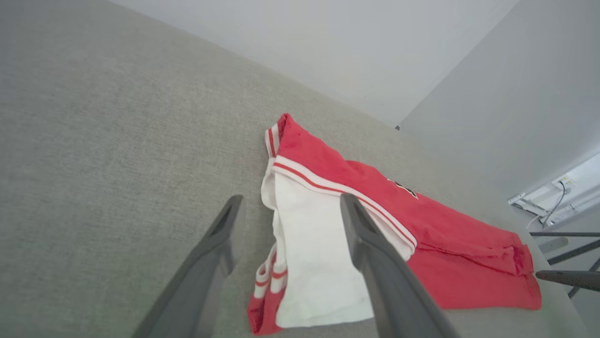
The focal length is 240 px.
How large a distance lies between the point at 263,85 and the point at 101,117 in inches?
7.68

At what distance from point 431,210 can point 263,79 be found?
11.48 inches

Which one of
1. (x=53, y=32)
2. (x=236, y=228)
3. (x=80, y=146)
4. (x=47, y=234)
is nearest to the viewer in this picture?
(x=236, y=228)

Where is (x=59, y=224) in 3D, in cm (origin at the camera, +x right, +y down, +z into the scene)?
(-14.6, 3.4, 13.8)

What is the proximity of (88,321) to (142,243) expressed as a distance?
4.7cm

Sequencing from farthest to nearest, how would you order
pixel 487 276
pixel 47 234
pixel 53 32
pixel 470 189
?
pixel 470 189 > pixel 487 276 > pixel 53 32 > pixel 47 234

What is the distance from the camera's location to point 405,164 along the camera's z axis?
374 mm

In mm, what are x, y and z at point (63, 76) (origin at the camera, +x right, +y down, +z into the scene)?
(-210, -82, 196)

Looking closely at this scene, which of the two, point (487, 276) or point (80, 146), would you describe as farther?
point (487, 276)

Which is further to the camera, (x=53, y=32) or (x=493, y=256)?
(x=493, y=256)

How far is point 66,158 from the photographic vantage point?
0.158 m

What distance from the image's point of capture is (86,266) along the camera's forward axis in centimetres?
13.4

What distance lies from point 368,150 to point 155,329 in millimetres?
329

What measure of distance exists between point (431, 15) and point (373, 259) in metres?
0.668

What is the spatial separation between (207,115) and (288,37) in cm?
40.2

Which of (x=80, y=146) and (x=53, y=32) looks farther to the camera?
(x=53, y=32)

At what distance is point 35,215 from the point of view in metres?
0.134

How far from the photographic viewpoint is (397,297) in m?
0.063

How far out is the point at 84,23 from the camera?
0.254 meters

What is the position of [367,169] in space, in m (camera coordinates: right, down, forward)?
(0.078, 0.000, 0.277)

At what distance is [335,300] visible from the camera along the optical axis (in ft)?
0.562

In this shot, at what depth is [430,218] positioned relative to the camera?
301 mm

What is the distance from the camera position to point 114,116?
0.637 feet
